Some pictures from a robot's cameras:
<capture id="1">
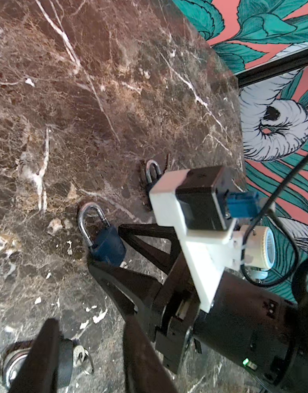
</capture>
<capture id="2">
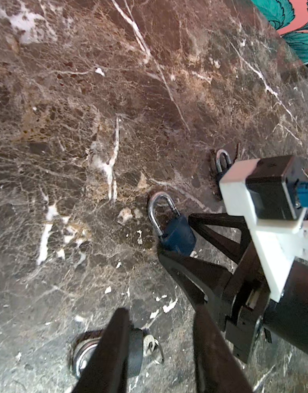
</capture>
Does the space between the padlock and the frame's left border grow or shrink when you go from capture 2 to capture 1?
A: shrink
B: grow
A
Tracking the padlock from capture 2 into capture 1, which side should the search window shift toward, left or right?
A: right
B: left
B
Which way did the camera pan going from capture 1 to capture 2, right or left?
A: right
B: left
B
